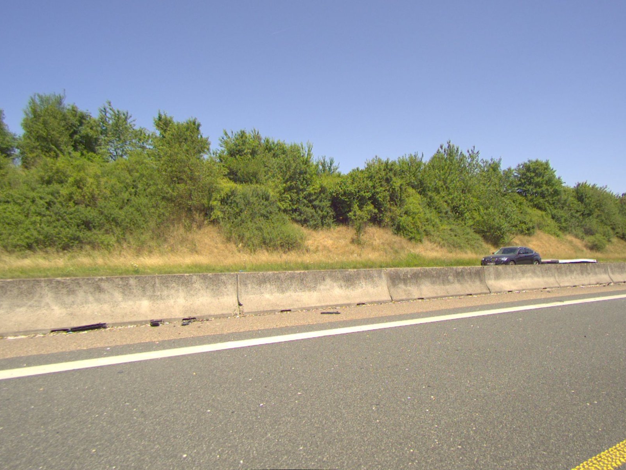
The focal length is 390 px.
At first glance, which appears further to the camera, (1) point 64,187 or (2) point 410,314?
(1) point 64,187

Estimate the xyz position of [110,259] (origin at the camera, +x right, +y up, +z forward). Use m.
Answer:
(-12.20, -1.39, 22.61)

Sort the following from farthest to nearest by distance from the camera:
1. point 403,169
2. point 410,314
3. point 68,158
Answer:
1. point 403,169
2. point 68,158
3. point 410,314

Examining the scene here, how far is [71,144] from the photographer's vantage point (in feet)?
104

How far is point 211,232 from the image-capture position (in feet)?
100

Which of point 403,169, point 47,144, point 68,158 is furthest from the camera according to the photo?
point 403,169

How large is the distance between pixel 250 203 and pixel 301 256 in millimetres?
6777

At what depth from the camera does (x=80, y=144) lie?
31.1 metres

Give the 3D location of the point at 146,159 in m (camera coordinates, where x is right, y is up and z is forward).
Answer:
(-13.57, 5.88, 30.85)

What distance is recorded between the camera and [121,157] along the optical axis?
31.1 metres

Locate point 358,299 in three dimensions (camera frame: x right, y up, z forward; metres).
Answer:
(1.05, -1.45, 9.04)

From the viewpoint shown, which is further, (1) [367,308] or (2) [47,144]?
(2) [47,144]

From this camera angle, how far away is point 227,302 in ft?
24.0

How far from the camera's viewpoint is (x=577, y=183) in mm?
78455

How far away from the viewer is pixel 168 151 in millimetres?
31521

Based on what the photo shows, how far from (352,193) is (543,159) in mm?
49338

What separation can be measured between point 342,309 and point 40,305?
211 inches

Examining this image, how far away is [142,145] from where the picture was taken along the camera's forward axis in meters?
36.1

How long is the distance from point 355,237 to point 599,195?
62.2m

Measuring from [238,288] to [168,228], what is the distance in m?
23.4

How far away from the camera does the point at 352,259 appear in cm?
3118

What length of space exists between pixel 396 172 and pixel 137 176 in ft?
114

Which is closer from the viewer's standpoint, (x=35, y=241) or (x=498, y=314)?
(x=498, y=314)
